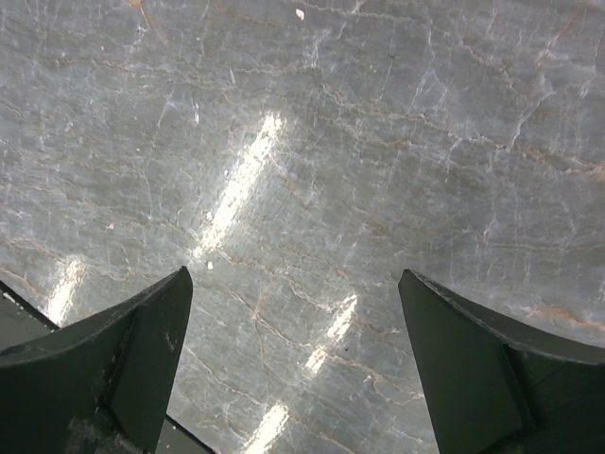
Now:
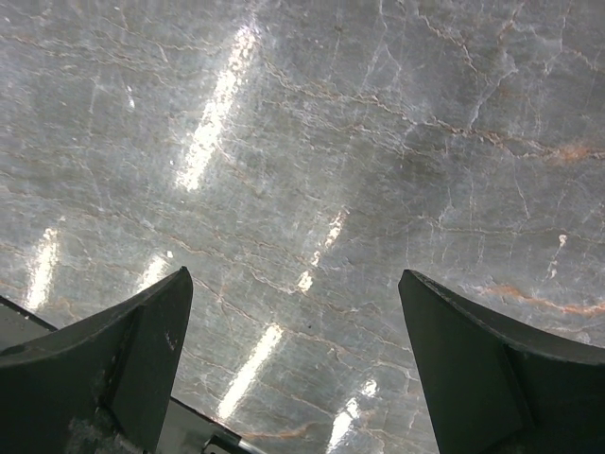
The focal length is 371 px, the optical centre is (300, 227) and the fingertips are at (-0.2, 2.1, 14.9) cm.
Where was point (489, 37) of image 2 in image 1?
[527, 64]
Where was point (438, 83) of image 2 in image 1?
[481, 104]
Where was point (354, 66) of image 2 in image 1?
[403, 88]
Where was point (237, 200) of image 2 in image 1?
[284, 211]
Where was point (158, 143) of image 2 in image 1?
[215, 154]
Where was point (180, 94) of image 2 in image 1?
[242, 110]
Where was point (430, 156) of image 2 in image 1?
[474, 170]
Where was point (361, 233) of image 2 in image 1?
[405, 246]
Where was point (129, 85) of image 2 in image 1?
[198, 102]
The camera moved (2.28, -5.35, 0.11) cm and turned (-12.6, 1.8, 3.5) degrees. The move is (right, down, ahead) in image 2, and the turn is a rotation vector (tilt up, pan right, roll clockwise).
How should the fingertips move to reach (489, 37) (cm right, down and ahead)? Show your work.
In image 1: (527, 64)
Lens distortion: small
Without the rotation = (527, 64) rotated by (12.6, -1.8, -3.5) degrees = (527, -57)
Disparity in y = -57 - 37 = -94 px
Pixels from centre = -57 - 227 = -284 px
Depth = (focal length * move down - pixels from centre * move ahead) / disparity = (371 * (-5.35) - (-284) * 0.11) / (-94) = (-1984.85 - (-31.24)) / (-94) = -1953.61 / (-94) = 20.8 cm
Right of the camera ~ 10.8 cm
Down from the camera ~ -10.9 cm
From the fingertips = (right, down, depth) - fingertips = (10.8, -10.9, 20.8) - (-0.2, 2.1, 14.9) = (11.0, -13.0, 5.9) cm
Between the fingers? no
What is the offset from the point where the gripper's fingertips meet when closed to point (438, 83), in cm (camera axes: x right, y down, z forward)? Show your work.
In image 1: (481, 104)
Lens distortion: small
Without the rotation = (481, 104) rotated by (12.6, -1.8, -3.5) degrees = (474, -5)
Disparity in y = -5 - 83 = -88 px
Pixels from centre = -5 - 227 = -232 px
Depth = (focal length * move down - pixels from centre * move ahead) / disparity = (371 * (-5.35) - (-232) * 0.11) / (-88) = (-1984.85 - (-25.52)) / (-88) = -1959.33 / (-88) = 22.3 cm
Right of the camera = (x - centre x) * depth / focal length = (438 - 300) * 22.3 / 371 = 8.3 cm
Down from the camera = (y - centre y) * depth / focal length = (83 - 227) * 22.3 / 371 = -8.7 cm
From the fingertips = (right, down, depth) - fingertips = (8.3, -8.7, 22.3) - (-0.2, 2.1, 14.9) = (8.5, -10.8, 7.4) cm
Between the fingers? no
